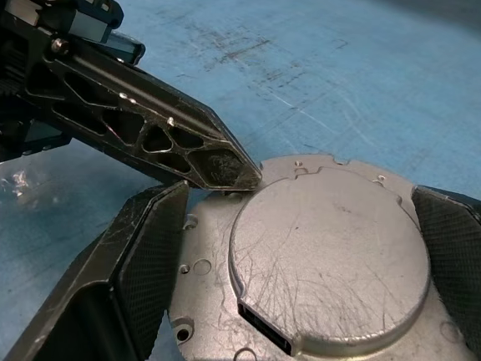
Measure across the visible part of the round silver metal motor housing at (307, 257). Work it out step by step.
Physical size ≈ 6.5 cm
Opposite edges: (181, 257), (429, 258)
Apparent size = √((429 − 181)² + (258 − 257)²) = 248 px
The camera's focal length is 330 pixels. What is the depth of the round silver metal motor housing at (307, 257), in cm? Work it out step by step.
Distance from the camera = focal length × physical size / apparent size = 330 × 6.5 / 248 = 8.6 cm
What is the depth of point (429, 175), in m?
0.179
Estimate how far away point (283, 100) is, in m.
0.222
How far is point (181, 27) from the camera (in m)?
0.297
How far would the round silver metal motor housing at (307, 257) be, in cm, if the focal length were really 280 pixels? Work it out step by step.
Distance from the camera = focal length × physical size / apparent size = 280 × 6.5 / 248 = 7.3 cm
